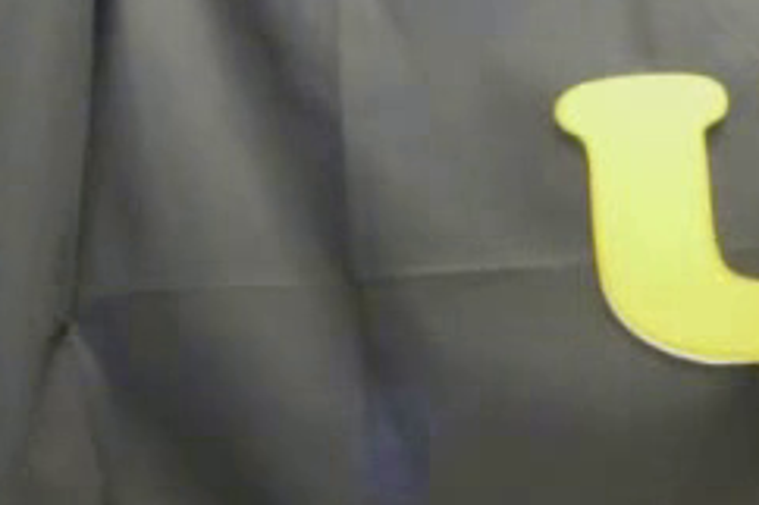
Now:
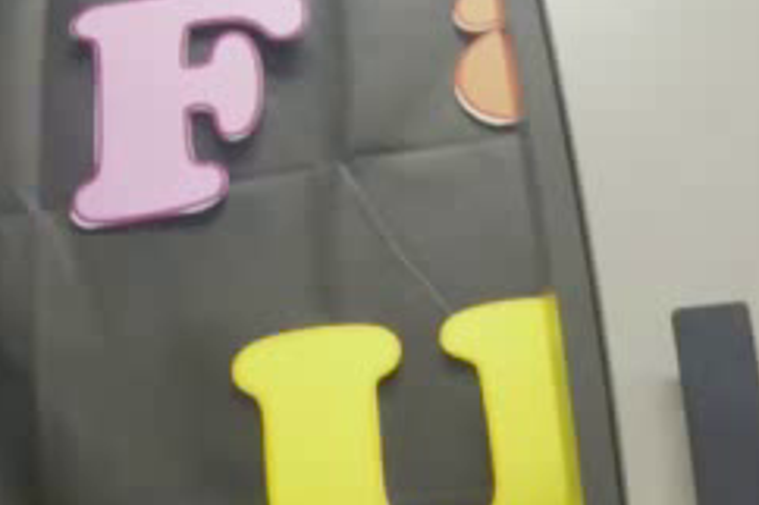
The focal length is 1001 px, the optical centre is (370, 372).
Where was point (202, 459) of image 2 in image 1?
[522, 198]
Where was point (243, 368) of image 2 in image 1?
[566, 110]
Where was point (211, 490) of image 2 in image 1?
[532, 229]
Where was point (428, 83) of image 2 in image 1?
out of view
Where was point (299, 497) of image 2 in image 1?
[625, 239]
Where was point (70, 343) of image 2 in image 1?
[378, 82]
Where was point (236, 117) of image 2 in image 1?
out of view
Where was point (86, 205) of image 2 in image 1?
out of view
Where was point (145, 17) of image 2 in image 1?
out of view
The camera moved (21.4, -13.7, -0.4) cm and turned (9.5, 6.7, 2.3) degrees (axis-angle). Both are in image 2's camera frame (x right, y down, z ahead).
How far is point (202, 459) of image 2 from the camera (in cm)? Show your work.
Match in image 1: (522, 198)
Lens distortion: too large to triangulate
Depth ~ 105.6 cm
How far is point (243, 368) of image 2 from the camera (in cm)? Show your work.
Match in image 1: (566, 110)
Lens distortion: too large to triangulate
Depth ~ 107.0 cm
